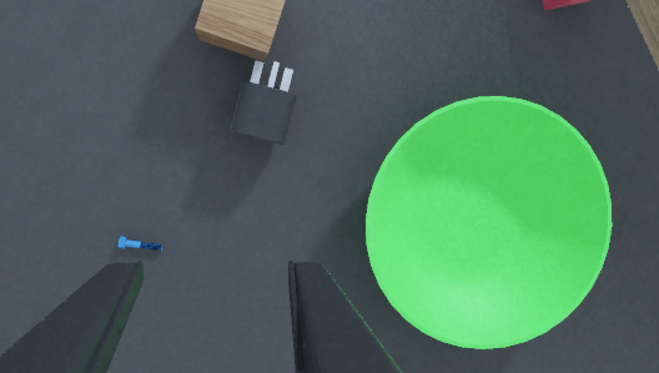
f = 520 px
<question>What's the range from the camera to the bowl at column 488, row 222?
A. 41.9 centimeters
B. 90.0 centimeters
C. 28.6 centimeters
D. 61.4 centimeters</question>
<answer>A.</answer>
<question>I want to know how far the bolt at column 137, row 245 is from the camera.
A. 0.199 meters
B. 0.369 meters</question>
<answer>B.</answer>
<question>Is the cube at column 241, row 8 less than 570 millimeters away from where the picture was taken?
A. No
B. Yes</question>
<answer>B.</answer>
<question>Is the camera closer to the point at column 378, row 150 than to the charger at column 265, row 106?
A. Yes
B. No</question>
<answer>B.</answer>
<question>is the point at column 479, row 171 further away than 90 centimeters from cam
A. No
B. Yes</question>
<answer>A.</answer>
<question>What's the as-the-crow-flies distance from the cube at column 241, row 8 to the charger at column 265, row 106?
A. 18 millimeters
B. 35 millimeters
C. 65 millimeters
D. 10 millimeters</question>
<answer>C.</answer>
